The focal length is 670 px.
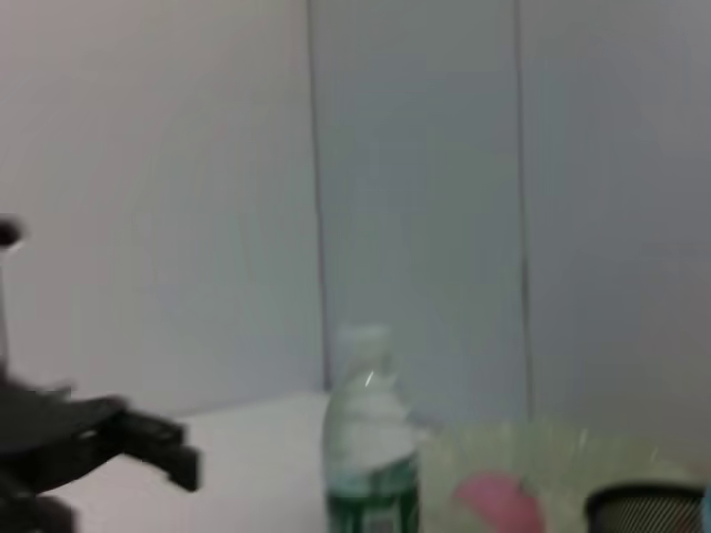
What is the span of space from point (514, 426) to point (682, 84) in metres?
0.307

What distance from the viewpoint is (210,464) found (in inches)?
27.41

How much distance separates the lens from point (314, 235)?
0.966 meters

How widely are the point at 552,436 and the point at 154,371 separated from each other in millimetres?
504

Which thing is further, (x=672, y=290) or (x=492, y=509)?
(x=672, y=290)

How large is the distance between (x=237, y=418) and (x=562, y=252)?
47.5 cm

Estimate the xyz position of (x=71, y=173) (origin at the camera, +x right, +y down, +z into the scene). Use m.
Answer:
(-0.337, -0.109, 0.786)

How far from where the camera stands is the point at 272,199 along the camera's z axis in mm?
928

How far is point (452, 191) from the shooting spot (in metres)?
0.714

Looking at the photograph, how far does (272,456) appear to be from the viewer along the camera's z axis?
2.339 ft

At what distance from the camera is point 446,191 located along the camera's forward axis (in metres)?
0.725

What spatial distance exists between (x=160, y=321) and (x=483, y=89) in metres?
0.483

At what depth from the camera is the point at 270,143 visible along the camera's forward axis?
0.923 m

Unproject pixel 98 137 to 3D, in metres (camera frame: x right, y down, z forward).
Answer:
(-0.312, -0.155, 0.801)

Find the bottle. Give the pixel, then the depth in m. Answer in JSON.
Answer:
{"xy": [367, 455], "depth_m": 0.395}

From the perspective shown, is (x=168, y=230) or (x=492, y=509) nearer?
(x=492, y=509)

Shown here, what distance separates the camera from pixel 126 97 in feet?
2.678

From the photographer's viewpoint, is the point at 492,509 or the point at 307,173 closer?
the point at 492,509
